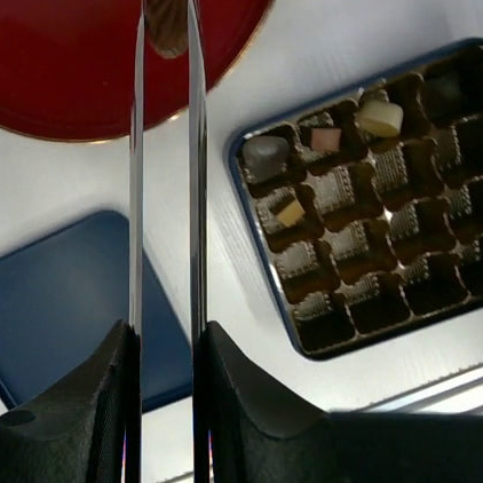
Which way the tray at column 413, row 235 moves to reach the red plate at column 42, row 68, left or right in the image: left.
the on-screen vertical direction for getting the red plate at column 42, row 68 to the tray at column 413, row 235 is down
